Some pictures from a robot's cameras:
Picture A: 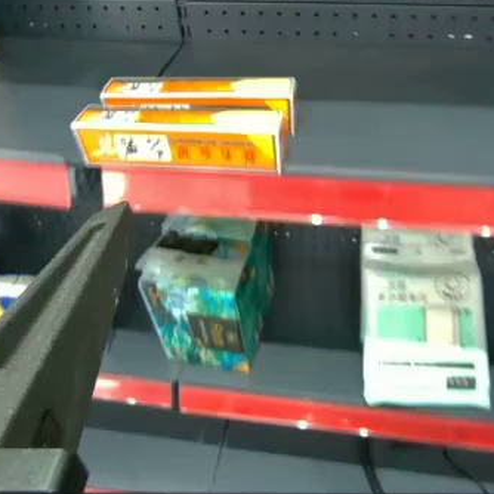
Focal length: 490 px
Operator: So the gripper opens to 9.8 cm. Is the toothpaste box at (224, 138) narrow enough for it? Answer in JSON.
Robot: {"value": true}
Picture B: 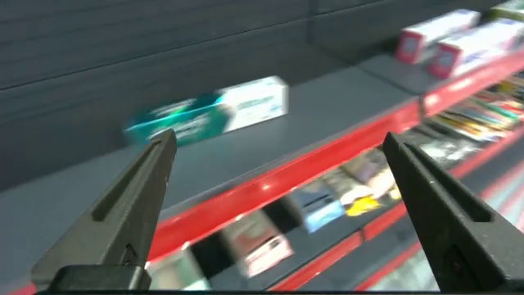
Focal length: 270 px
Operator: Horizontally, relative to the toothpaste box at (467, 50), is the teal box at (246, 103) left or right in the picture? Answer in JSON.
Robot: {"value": "left"}
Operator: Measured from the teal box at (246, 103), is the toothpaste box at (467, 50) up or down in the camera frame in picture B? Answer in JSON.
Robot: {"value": "up"}
